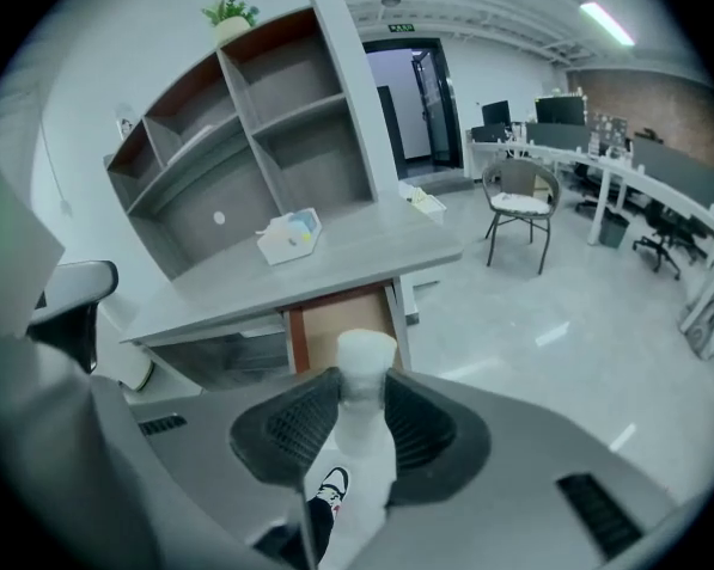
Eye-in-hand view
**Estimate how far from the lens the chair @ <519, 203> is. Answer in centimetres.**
It's 83.9 centimetres away.

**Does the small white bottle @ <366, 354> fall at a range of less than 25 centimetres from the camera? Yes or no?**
Yes.

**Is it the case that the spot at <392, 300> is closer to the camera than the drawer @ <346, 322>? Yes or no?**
Yes.

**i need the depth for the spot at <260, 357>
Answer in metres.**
It's roughly 0.676 metres from the lens.

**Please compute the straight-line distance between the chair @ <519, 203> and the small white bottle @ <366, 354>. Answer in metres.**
1.366 metres or so.

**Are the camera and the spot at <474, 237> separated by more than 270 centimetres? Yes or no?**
No.

